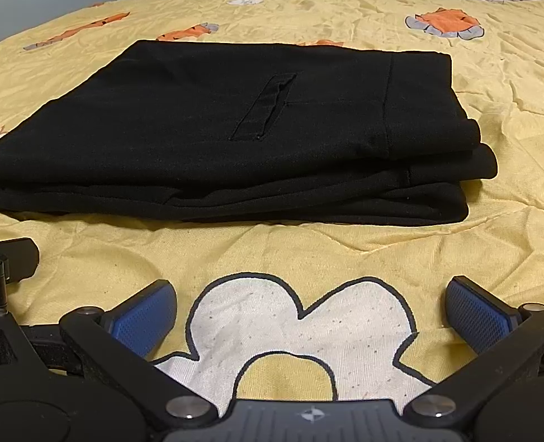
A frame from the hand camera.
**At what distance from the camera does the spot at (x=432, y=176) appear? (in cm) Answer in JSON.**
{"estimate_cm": 17.0}

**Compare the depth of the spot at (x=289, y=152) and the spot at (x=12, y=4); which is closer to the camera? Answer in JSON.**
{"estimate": "spot at (x=289, y=152)"}

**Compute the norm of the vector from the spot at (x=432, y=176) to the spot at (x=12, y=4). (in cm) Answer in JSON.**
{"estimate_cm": 119.5}

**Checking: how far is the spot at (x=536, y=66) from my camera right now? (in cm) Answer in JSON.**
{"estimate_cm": 32.2}

